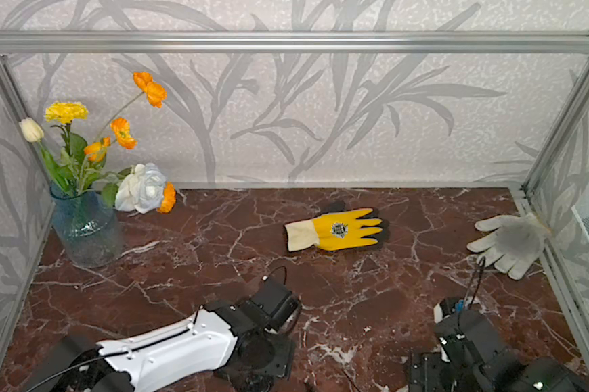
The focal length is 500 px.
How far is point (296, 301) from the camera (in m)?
0.736
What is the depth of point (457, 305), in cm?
72.0
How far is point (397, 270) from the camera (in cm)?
107.7
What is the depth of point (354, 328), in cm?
99.0
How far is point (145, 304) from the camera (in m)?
1.033
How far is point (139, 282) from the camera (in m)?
1.057
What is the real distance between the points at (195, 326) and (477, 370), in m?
0.338
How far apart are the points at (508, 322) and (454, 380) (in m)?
0.400
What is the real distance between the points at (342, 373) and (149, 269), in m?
0.463
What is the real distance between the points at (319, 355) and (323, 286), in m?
0.161
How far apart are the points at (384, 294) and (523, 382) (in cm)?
49.8
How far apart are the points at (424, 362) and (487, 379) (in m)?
0.130
